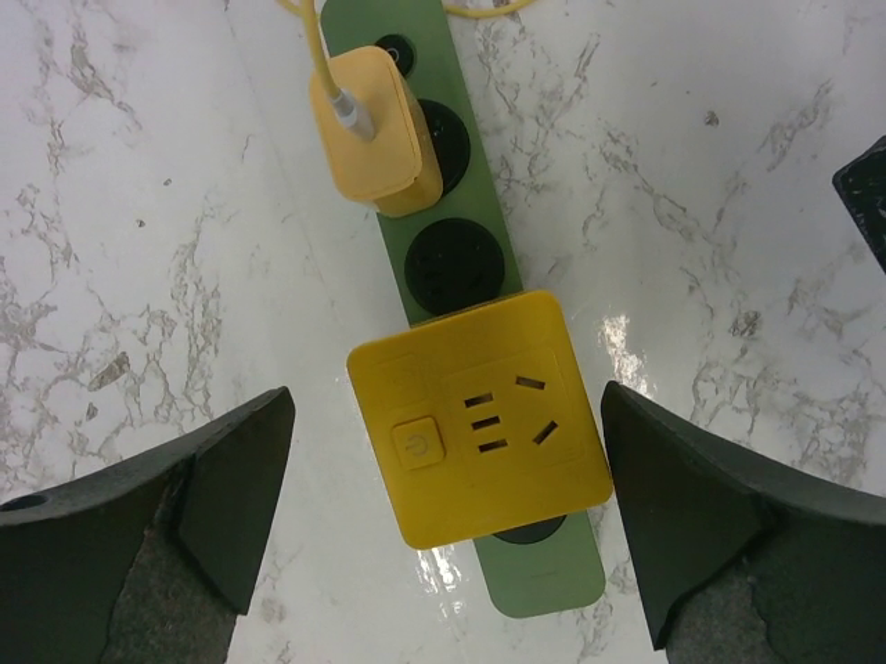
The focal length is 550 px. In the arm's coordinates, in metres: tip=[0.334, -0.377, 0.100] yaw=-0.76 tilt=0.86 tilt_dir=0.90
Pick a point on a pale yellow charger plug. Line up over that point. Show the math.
Pale yellow charger plug: at (389, 172)
Where the gripper would land: (444, 401)
Offset right in the image ≈ -0.017 m
Offset up in the image ≈ 0.065 m
Image right, in the arm's axes = (cos(yaw), sin(yaw)) = (cos(-0.76), sin(-0.76)) = (0.725, -0.689)
Image up, in the arm's axes = (-sin(yaw), cos(yaw)) = (0.689, 0.725)
Move = offset right * image right + offset up * image up = -0.017 * (0.725, -0.689) + 0.065 * (0.689, 0.725) = (0.032, 0.059) m
New position = tip + move = (0.334, -0.377) + (0.032, 0.059) = (0.366, -0.318) m
Length of the move = sqrt(0.032^2 + 0.059^2) = 0.067 m
Lined up before moving (within 0.02 m)? 0.067 >= 0.02, so no
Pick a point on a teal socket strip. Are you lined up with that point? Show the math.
Teal socket strip: at (551, 574)
Where the gripper would land: (444, 401)
Offset right in the image ≈ 0.033 m
Offset up in the image ≈ -0.076 m
Image right, in the arm's axes = (cos(yaw), sin(yaw)) = (cos(-0.76), sin(-0.76)) = (0.725, -0.689)
Image up, in the arm's axes = (-sin(yaw), cos(yaw)) = (0.689, 0.725)
Move = offset right * image right + offset up * image up = 0.033 * (0.725, -0.689) + (-0.076) * (0.689, 0.725) = (-0.028, -0.078) m
New position = tip + move = (0.334, -0.377) + (-0.028, -0.078) = (0.306, -0.455) m
Length of the move = sqrt((-0.028)^2 + (-0.078)^2) = 0.083 m
Lined up (within 0.02 m)? 0.083 >= 0.02, so no
